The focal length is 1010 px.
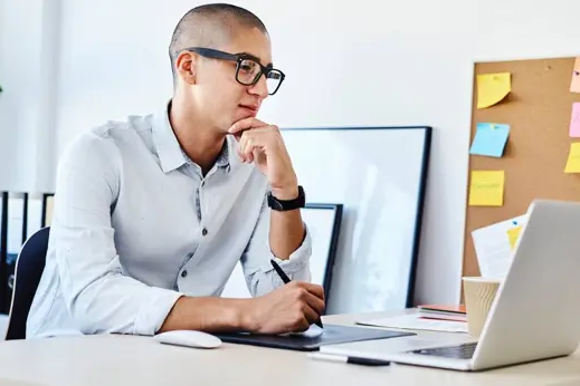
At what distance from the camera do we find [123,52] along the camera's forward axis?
322 cm

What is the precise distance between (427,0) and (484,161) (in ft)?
1.51

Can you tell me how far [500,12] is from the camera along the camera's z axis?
8.23 feet

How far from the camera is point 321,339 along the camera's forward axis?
5.01ft

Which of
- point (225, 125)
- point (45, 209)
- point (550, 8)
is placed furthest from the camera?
point (45, 209)

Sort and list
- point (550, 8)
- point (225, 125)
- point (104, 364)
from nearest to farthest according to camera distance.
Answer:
point (104, 364) → point (225, 125) → point (550, 8)

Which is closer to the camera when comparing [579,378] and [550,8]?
[579,378]

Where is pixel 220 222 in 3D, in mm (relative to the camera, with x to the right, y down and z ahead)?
(-136, 58, 1989)

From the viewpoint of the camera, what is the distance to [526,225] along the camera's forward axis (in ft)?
3.93

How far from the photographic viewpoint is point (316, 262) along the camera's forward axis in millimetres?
2656

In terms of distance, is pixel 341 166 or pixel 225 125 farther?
pixel 341 166

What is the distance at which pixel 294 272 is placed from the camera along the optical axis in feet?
6.40

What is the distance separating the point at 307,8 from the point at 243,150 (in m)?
1.04

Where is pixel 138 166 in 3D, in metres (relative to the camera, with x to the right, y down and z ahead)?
(-0.29, -0.05, 1.91)

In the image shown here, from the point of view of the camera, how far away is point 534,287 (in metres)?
1.27

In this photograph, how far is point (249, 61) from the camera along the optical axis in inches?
75.3

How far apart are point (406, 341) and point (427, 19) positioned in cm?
130

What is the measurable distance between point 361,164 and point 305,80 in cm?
32

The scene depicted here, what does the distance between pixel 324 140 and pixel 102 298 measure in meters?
1.21

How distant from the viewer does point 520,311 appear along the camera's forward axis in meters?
1.26

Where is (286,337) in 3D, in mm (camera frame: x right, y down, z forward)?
(-5, 219, 1533)

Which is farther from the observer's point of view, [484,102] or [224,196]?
[484,102]

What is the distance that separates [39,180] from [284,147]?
1694mm
